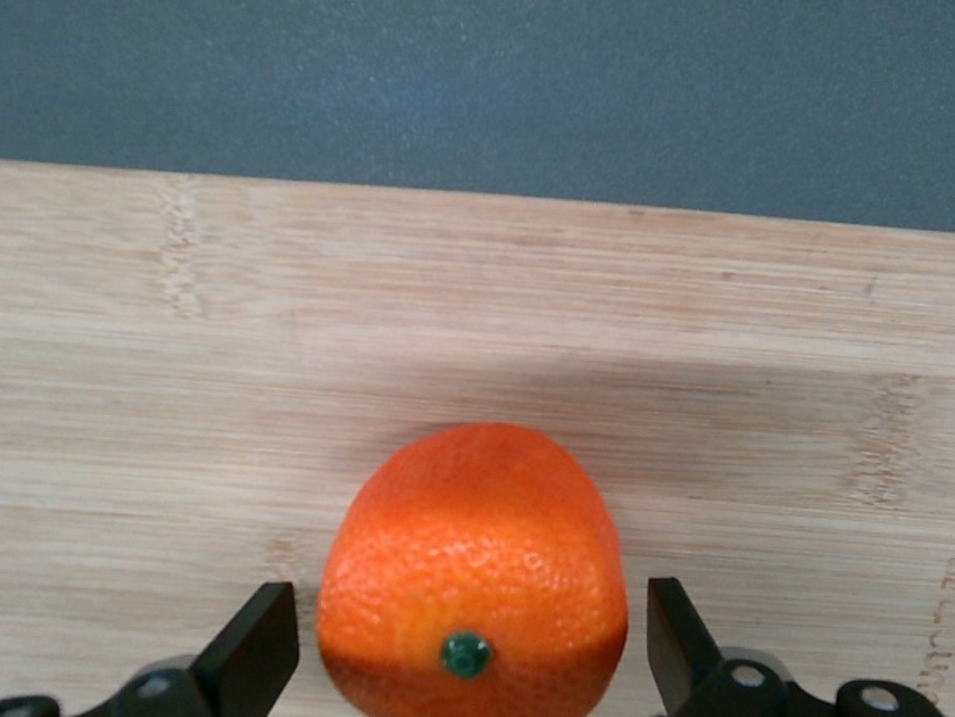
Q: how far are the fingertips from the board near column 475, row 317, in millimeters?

About 81 millimeters from the board near column 475, row 317.

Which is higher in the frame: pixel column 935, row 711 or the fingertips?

In the frame, the fingertips appear higher than pixel column 935, row 711.

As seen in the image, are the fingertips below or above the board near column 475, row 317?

In the image, the fingertips are below the board near column 475, row 317.

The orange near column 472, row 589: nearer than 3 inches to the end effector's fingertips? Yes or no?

Yes

